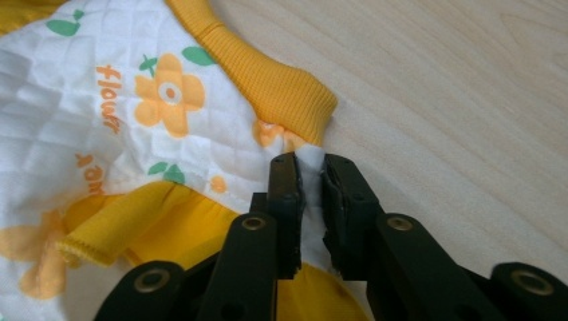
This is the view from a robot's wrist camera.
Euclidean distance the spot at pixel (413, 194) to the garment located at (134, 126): 10.2 cm
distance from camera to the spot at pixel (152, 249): 9.1 cm
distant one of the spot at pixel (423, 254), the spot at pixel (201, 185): the spot at pixel (201, 185)
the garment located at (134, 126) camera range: 9.1 cm
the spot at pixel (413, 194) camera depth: 11.2 cm
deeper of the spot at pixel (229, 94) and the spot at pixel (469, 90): the spot at pixel (469, 90)
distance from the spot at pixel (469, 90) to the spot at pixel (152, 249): 13.3 cm
